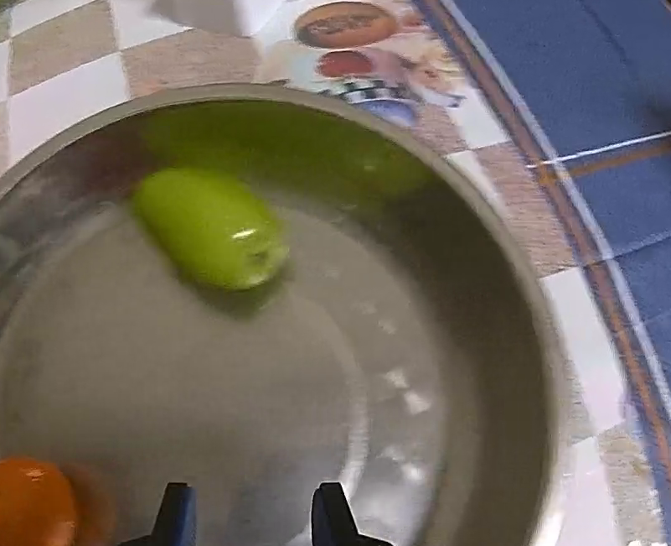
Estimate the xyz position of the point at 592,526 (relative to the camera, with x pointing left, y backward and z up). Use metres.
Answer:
(-0.098, -0.154, -0.085)

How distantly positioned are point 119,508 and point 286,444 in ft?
0.211

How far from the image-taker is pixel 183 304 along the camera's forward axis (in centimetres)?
18.4

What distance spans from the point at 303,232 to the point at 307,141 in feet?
0.114

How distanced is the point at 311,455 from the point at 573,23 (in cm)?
27.4

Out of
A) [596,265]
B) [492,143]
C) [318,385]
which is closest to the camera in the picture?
[318,385]

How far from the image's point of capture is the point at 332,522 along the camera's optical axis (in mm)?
96

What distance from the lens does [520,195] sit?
0.205 meters

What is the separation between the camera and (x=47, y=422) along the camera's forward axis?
0.165 metres

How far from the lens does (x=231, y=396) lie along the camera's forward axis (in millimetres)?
172

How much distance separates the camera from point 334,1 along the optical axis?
0.253 meters

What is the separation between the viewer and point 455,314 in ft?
0.575

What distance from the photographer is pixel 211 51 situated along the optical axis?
0.237m

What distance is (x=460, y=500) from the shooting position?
0.155 metres

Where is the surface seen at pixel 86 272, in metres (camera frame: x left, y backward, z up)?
(0.098, -0.188, 0.003)

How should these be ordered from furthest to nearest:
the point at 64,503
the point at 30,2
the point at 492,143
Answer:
the point at 30,2, the point at 492,143, the point at 64,503

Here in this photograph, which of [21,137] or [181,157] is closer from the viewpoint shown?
[181,157]

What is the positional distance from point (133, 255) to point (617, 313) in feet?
0.639

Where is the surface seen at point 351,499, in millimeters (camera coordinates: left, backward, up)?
(-7, -159, -74)

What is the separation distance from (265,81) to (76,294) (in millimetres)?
127

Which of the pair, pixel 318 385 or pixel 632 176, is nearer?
pixel 318 385

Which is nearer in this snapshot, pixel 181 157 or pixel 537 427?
pixel 537 427

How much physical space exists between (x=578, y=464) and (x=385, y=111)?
6.36 inches
